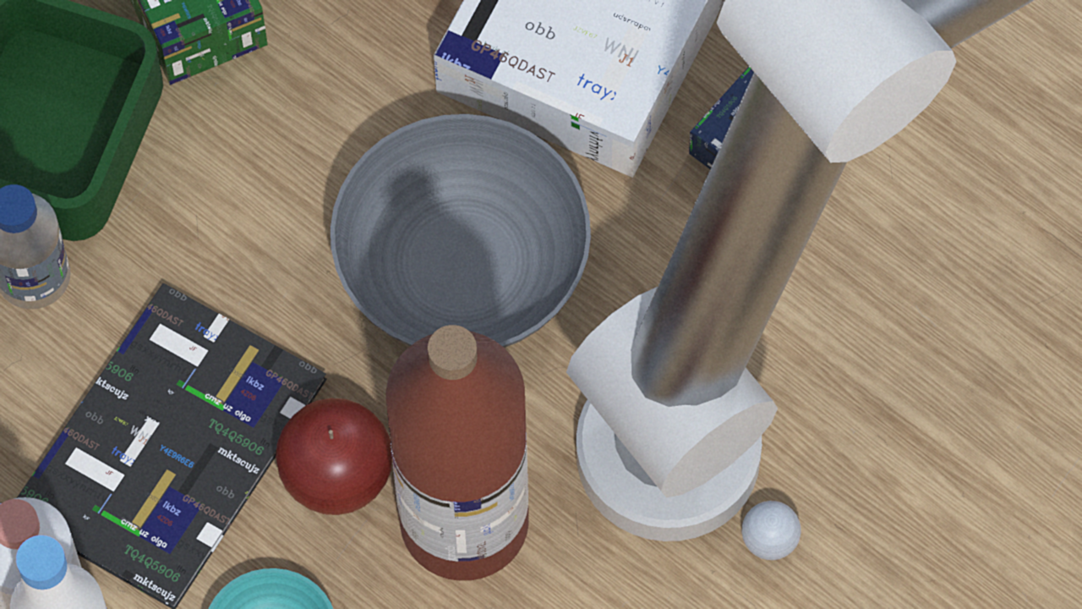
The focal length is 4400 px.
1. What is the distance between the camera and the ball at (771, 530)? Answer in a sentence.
Its depth is about 2.94 m.
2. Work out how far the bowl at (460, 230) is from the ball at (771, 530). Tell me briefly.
~0.32 m
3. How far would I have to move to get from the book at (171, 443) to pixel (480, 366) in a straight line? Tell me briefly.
~0.35 m
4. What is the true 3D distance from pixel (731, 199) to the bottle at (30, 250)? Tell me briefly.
0.56 m or so.
